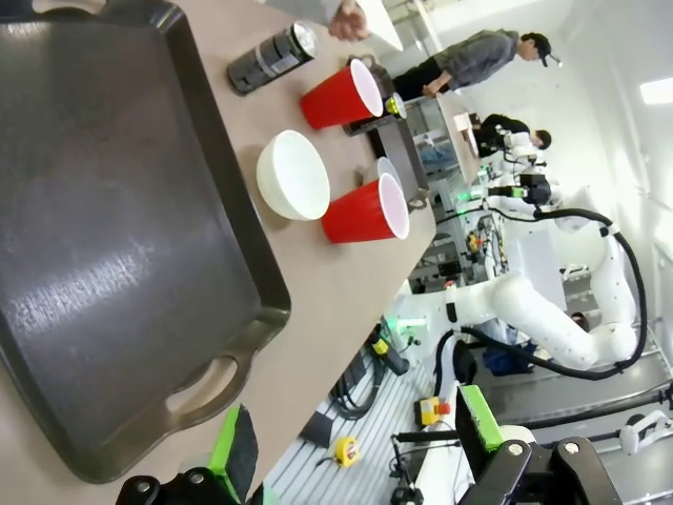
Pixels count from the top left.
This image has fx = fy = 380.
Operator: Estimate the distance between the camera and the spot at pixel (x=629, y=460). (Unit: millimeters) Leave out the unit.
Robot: 2341
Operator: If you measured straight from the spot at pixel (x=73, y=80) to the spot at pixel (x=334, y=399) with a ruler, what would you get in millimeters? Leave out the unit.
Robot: 705
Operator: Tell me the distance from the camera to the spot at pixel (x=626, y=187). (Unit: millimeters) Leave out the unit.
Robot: 3644
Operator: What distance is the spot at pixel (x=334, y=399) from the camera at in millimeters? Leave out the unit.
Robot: 748
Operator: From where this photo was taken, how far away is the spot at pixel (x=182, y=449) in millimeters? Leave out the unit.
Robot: 276
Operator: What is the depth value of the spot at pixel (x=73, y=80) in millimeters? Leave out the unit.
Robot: 240
